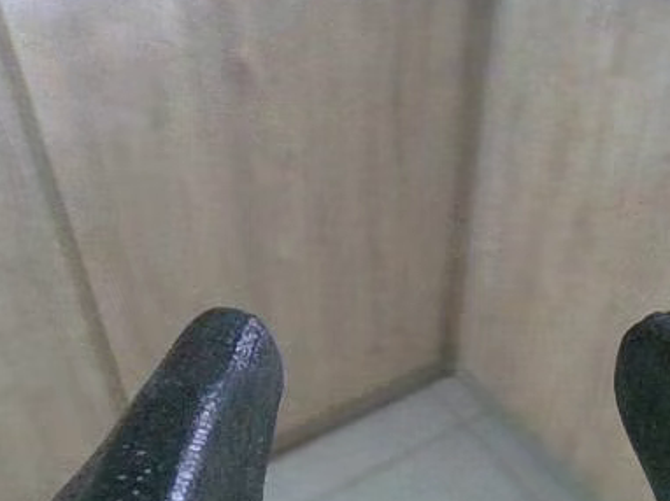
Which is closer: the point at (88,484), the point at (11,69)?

The point at (88,484).

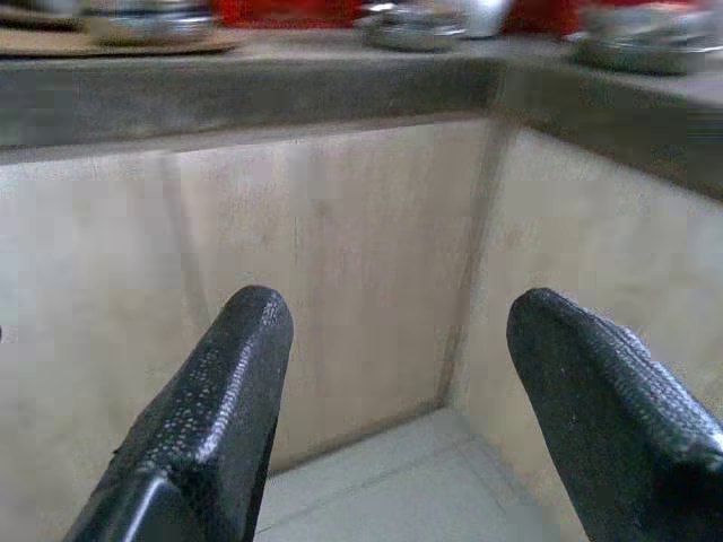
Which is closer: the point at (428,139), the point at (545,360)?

The point at (545,360).

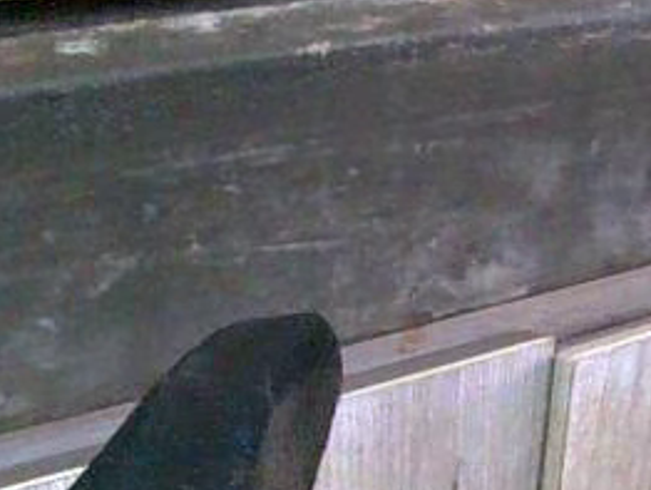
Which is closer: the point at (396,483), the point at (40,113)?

The point at (40,113).

